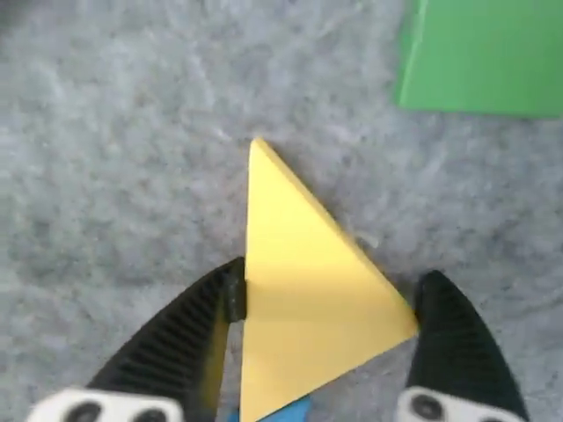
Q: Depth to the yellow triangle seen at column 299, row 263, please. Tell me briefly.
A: It's 4.2 in away.
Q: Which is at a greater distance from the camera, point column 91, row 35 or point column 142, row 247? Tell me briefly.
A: It's point column 142, row 247.
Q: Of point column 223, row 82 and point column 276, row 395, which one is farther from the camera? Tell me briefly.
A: I think point column 276, row 395.
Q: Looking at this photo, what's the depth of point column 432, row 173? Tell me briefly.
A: 4.0 in from the camera.
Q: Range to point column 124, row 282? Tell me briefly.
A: 4.6 in or so.
